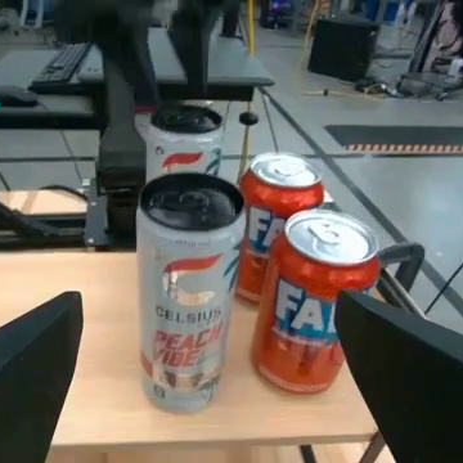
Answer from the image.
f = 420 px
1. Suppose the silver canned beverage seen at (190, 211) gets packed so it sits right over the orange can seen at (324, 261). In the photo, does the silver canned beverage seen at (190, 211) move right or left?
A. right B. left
A. right
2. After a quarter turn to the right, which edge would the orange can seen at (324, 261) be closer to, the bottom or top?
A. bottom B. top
A. bottom
